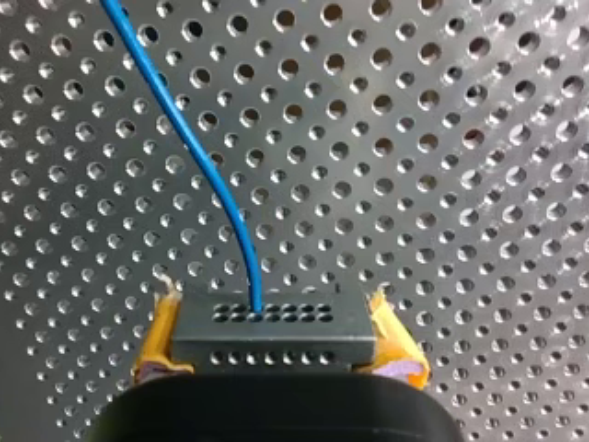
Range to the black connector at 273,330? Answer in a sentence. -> The black connector at 273,330 sits about 11.1cm away.
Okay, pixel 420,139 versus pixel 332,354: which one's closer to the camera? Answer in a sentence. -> Pixel 332,354 is closer.
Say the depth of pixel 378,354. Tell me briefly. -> Somewhere near 11.3cm.
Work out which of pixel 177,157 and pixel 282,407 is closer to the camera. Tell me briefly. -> Going with pixel 282,407.
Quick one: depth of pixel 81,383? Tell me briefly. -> Estimated at 33.7cm.
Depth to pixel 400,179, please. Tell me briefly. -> Close to 27.0cm.
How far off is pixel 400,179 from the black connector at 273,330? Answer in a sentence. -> That's roughly 17.3cm.
